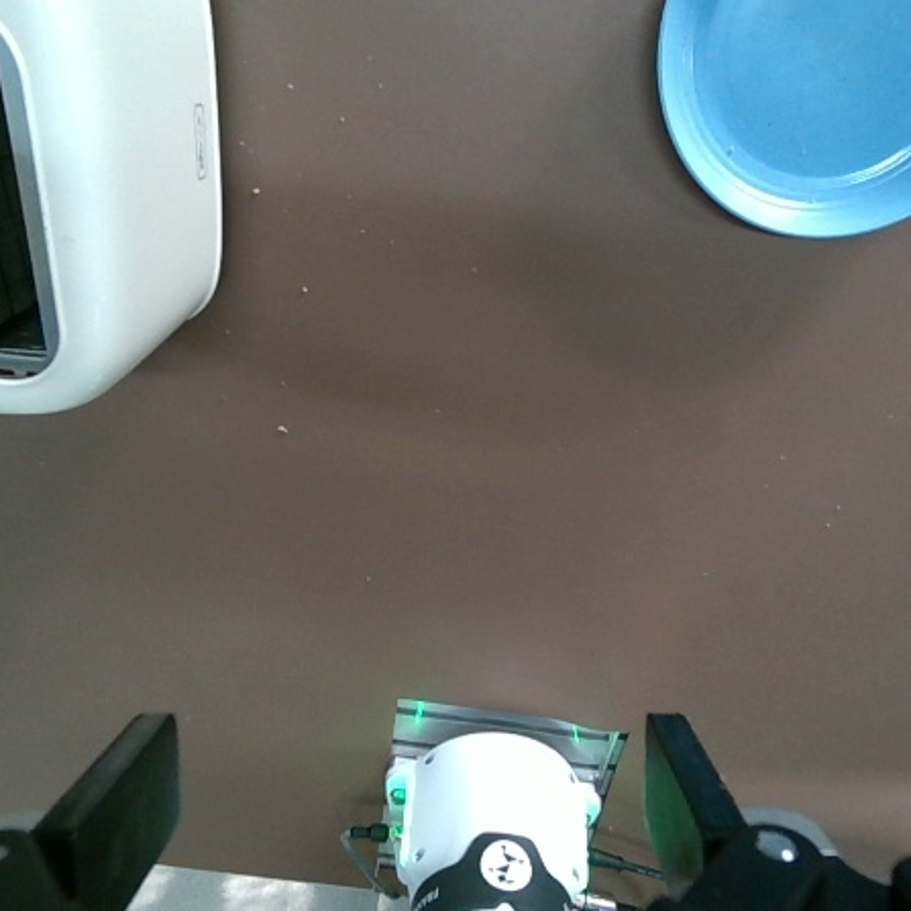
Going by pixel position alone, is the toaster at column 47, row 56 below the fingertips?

No.

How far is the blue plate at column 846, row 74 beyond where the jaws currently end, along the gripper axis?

Around 27.8 centimeters forward.

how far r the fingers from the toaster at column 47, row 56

Around 27.4 centimeters to the toaster at column 47, row 56.

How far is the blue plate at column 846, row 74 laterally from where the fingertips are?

It's 21.5 centimeters right.

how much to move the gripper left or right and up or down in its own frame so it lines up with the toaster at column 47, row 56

It's 14.3 centimeters left and 18.8 centimeters up.

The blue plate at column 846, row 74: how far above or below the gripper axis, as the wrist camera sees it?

Estimate: 23.0 centimeters up.

